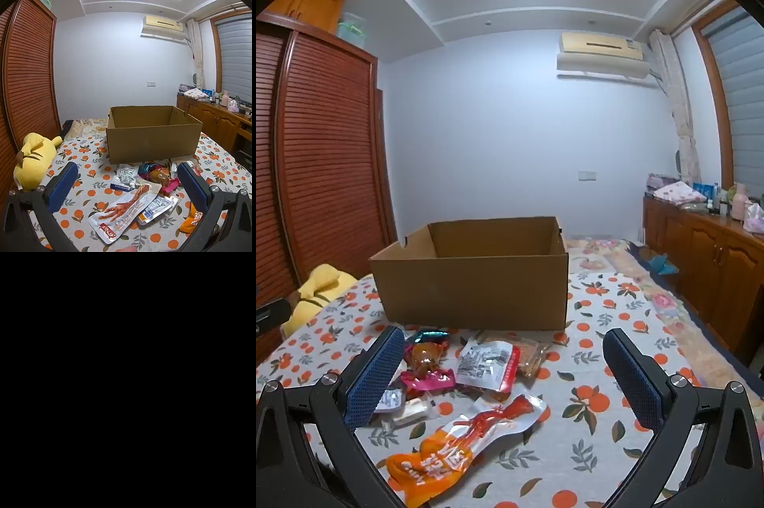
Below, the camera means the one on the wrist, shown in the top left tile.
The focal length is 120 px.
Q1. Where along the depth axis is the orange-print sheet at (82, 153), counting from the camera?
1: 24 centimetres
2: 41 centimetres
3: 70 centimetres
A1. 2: 41 centimetres

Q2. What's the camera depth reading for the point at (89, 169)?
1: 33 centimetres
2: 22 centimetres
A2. 1: 33 centimetres

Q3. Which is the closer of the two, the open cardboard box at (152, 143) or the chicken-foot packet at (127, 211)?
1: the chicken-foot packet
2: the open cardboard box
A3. 1: the chicken-foot packet

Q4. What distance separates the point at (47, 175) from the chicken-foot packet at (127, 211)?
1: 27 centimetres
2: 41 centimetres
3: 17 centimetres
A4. 1: 27 centimetres

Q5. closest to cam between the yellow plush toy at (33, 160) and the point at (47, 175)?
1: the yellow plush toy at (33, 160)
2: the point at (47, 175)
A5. 2: the point at (47, 175)

